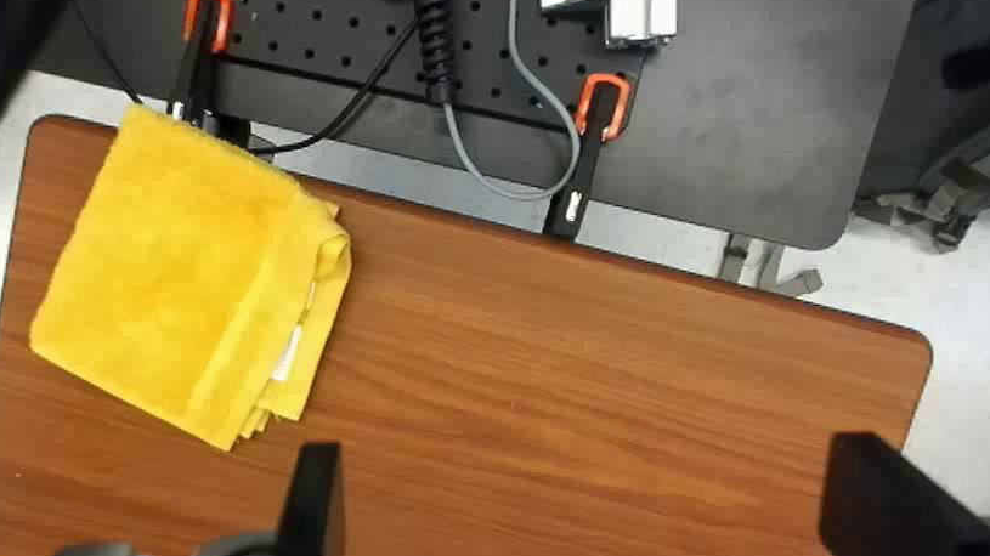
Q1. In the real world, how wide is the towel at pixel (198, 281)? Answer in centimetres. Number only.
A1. 16.9

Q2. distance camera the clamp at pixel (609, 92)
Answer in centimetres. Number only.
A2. 56.3

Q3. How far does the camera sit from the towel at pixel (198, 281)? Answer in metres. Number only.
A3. 0.550

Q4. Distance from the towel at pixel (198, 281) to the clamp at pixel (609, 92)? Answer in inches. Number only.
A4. 11.1

